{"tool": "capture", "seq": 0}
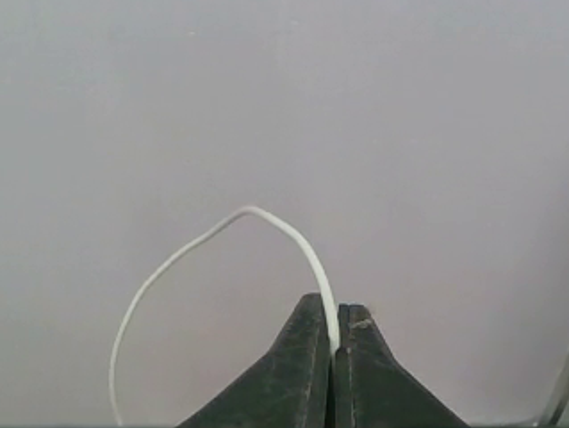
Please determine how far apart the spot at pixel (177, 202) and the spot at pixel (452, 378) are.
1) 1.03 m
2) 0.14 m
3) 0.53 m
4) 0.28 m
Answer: 4
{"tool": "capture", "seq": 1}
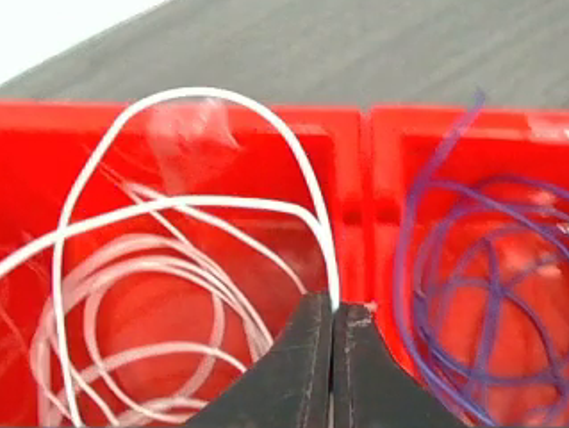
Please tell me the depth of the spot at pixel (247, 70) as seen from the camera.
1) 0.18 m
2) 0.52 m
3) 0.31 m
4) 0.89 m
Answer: 3
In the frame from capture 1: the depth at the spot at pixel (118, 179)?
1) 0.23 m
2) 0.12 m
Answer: 1
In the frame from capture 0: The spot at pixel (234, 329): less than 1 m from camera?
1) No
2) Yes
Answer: 2
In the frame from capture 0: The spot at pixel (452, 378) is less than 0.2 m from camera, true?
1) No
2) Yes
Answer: 1
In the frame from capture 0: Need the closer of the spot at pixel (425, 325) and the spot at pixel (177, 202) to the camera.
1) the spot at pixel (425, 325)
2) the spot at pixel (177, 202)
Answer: 2
